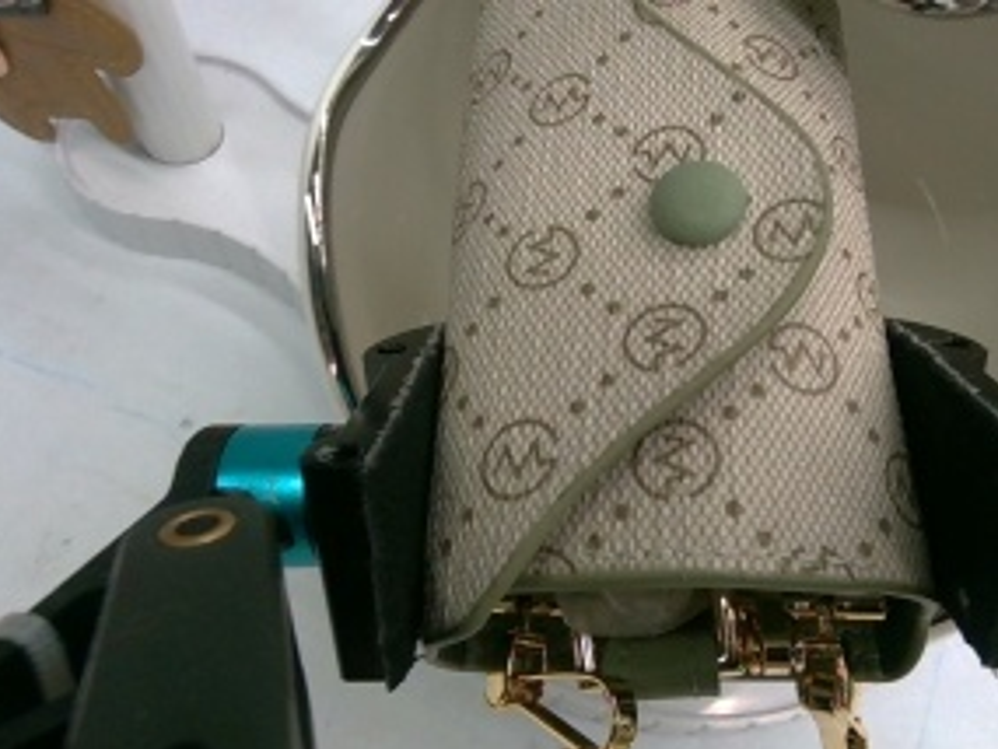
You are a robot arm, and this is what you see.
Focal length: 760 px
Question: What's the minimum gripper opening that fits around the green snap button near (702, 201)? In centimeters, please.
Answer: 1.2 cm.

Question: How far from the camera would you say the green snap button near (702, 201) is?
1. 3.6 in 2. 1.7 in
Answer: 1

